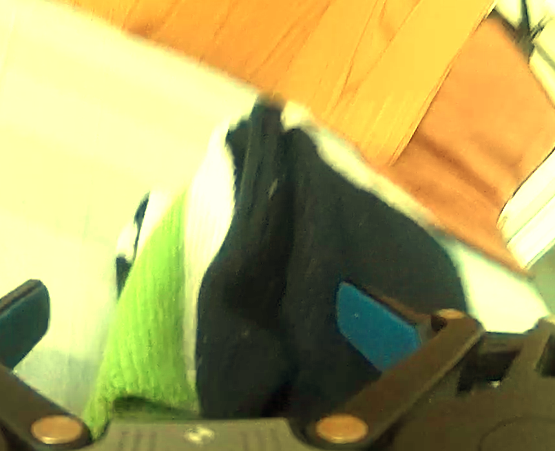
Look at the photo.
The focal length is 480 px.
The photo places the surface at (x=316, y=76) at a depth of 49.9 cm.
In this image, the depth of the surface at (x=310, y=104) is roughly 51.9 cm.
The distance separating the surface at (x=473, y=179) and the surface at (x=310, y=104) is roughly 29.0 cm.
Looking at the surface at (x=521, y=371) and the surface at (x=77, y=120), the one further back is the surface at (x=77, y=120).
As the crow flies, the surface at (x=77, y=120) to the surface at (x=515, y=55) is 53.7 cm.
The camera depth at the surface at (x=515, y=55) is 54.3 cm.
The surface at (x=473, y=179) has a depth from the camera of 65.4 cm.
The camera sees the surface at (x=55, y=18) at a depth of 33.6 cm.
